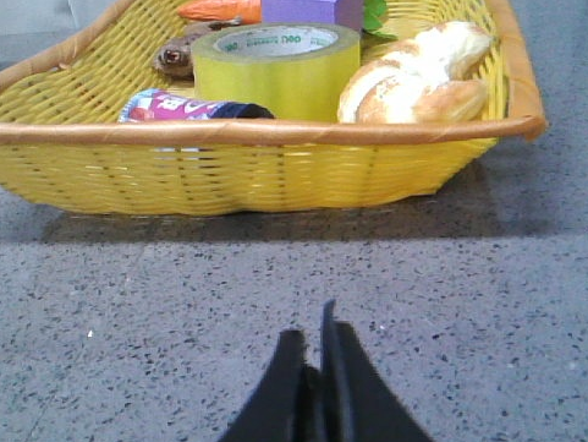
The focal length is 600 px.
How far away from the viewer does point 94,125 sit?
0.261 metres

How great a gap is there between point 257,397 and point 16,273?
0.783ft

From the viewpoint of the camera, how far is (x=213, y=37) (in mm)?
415

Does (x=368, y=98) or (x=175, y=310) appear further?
(x=368, y=98)

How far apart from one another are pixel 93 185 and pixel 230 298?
0.309 ft

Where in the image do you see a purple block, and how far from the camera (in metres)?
(311,3), 0.430 metres

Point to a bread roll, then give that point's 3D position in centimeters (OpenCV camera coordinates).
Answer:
(415, 76), at (6.1, -7.3, 30.1)

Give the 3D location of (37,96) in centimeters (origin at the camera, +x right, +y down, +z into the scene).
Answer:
(-15.6, -7.6, 37.1)

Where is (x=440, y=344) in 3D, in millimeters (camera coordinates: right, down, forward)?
(54, 45, 221)

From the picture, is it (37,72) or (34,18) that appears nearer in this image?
(37,72)

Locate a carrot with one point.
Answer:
(219, 9)

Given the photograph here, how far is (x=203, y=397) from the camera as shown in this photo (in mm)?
212

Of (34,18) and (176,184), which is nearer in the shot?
(176,184)

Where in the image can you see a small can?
(182, 109)

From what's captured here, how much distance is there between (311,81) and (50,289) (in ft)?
0.600

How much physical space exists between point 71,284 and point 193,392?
0.098m

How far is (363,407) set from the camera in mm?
84

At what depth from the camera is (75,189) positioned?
30.1 cm

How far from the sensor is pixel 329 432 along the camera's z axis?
0.310 feet

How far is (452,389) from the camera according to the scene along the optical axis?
20.3 cm

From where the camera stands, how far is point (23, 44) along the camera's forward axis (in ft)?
2.365
